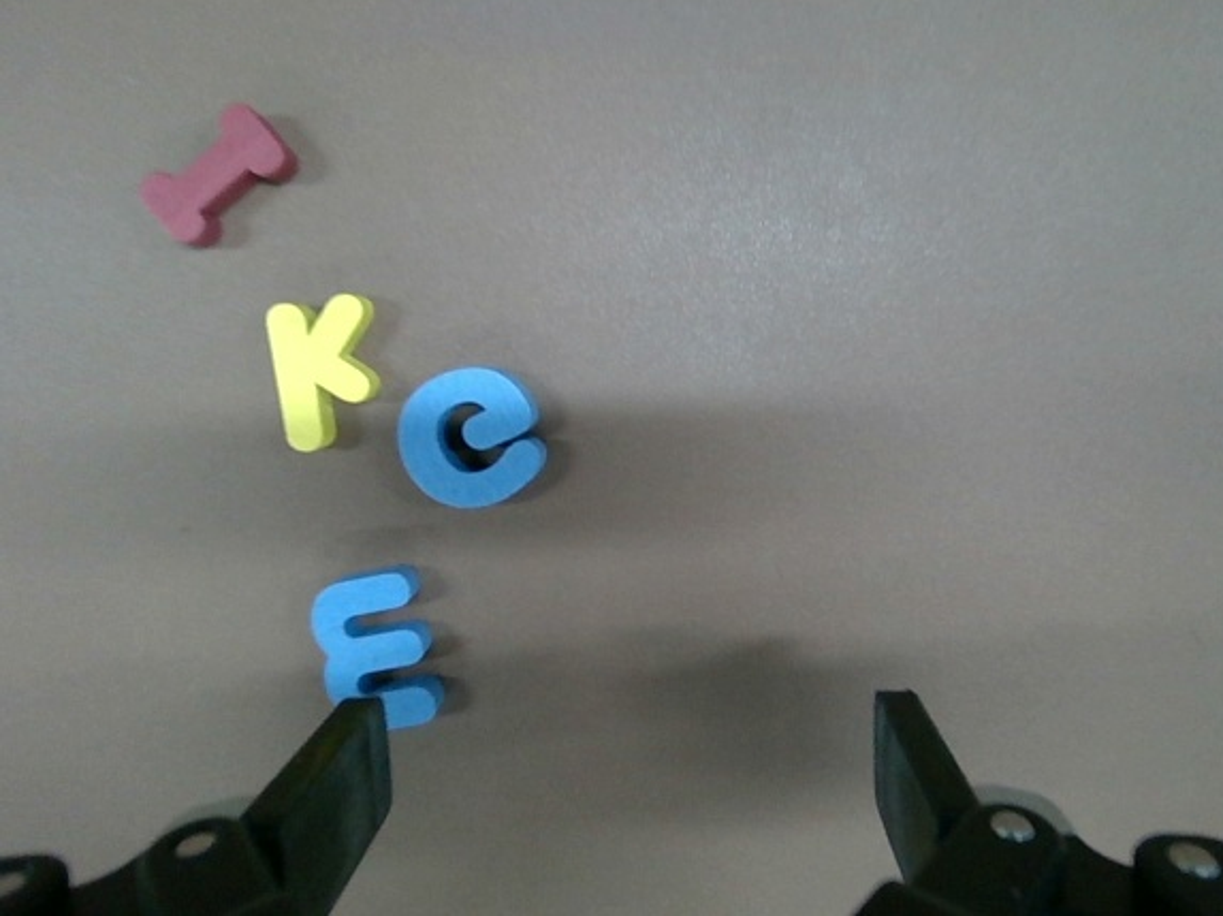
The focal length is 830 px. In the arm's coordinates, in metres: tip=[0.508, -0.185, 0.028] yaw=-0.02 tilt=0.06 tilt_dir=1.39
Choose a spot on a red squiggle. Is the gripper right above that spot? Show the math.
Red squiggle: at (218, 169)
Spot straight below the gripper: (639, 654)
Gap right in the image ≈ -0.090 m
Gap up in the image ≈ 0.112 m
Image right, in the arm's axes = (cos(yaw), sin(yaw)) = (cos(-0.02), sin(-0.02)) = (1.000, -0.020)
Image up, in the arm's axes = (-sin(yaw), cos(yaw)) = (0.020, 1.000)
Move = gap right * image right + gap up * image up = -0.090 * (1.000, -0.020) + 0.112 * (0.020, 1.000) = (-0.088, 0.114) m
Target = tip + move = (0.508, -0.185) + (-0.088, 0.114) = (0.420, -0.071) m
Length of the move = sqrt((-0.088)^2 + 0.114^2) = 0.144 m
Lined up (within 0.02 m)? 0.144 >= 0.02, so no
